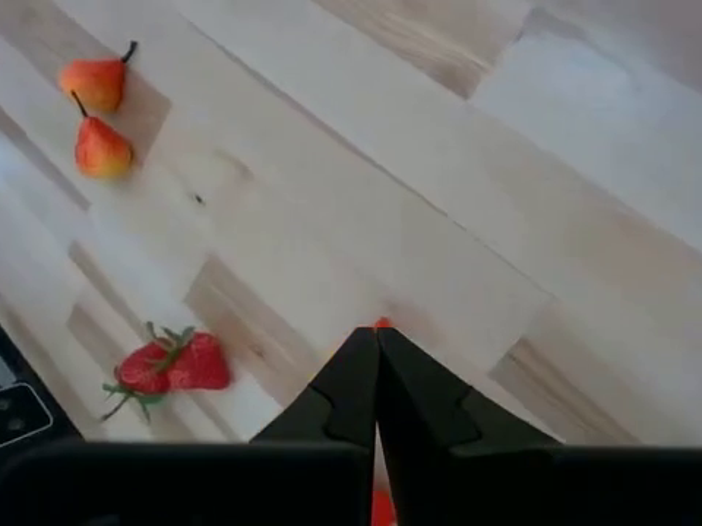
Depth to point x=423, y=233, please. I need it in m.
Roughly 0.218 meters

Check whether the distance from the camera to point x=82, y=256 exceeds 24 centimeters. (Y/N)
Y

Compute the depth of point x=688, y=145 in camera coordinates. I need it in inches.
Roughly 6.9 inches

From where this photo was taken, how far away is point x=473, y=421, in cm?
Roughly 6.4 centimeters

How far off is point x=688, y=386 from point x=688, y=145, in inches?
Roughly 3.5 inches

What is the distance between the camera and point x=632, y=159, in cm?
Roughly 18.4 centimeters

